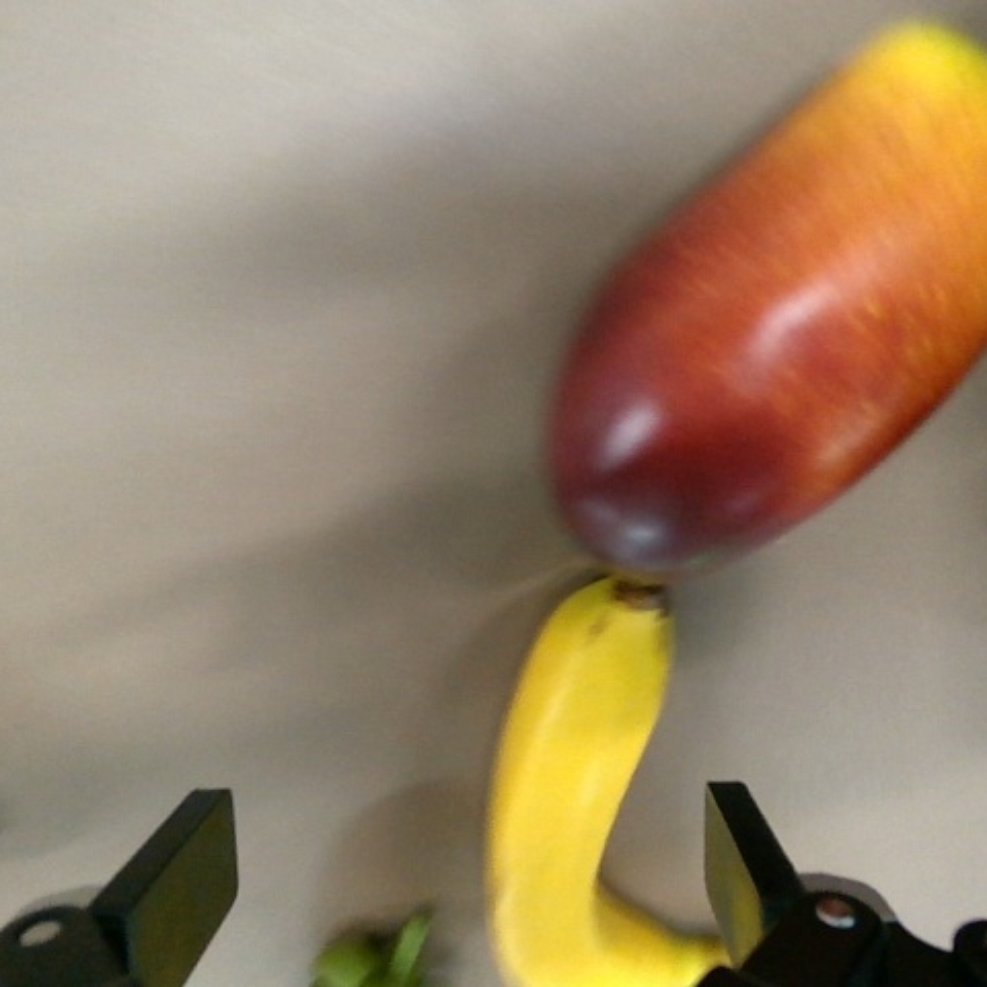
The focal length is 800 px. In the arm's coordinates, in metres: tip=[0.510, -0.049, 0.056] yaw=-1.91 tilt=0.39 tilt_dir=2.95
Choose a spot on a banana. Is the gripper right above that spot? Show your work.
Banana: pixel (572, 802)
Going straight down, the gripper lands at: (472, 610)
Offset right in the picture: about 0.024 m
Offset up in the picture: about -0.039 m
Picture right, in the arm's axes = (cos(yaw), sin(yaw)) = (cos(-1.91), sin(-1.91)) = (-0.333, -0.943)
Picture up, in the arm's axes = (-sin(yaw), cos(yaw)) = (0.943, -0.333)
Move = offset right * picture right + offset up * picture up = 0.024 * (-0.333, -0.943) + (-0.039) * (0.943, -0.333) = (-0.045, -0.010) m
Target = tip + move = (0.510, -0.049) + (-0.045, -0.010) = (0.465, -0.059) m
Length of the move = sqrt((-0.045)^2 + (-0.010)^2) = 0.046 m
Lined up (within 0.02 m)? 0.046 >= 0.02, so no
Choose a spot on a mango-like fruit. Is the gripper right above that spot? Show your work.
Mango-like fruit: pixel (796, 309)
Going straight down, the gripper lands at: (472, 610)
Offset right in the picture: about 0.061 m
Offset up in the picture: about 0.096 m
Picture right, in the arm's axes = (cos(yaw), sin(yaw)) = (cos(-1.91), sin(-1.91)) = (-0.333, -0.943)
Picture up, in the arm's axes = (-sin(yaw), cos(yaw)) = (0.943, -0.333)
Move = offset right * picture right + offset up * picture up = 0.061 * (-0.333, -0.943) + 0.096 * (0.943, -0.333) = (0.070, -0.089) m
Target = tip + move = (0.510, -0.049) + (0.070, -0.089) = (0.580, -0.138) m
Length of the move = sqrt(0.070^2 + (-0.089)^2) = 0.113 m
Lined up (within 0.02 m)? 0.113 >= 0.02, so no
